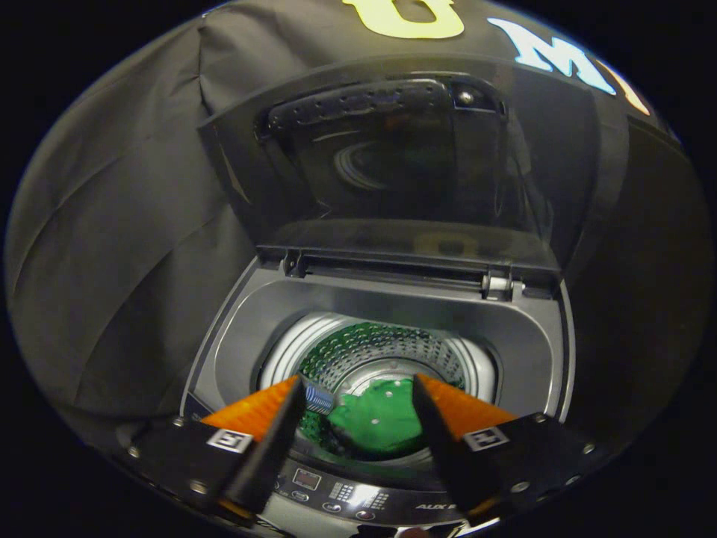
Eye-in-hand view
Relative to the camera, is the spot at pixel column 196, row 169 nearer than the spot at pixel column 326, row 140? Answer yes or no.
No
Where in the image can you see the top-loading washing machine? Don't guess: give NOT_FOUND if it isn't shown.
column 535, row 336
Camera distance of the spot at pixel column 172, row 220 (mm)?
499 millimetres
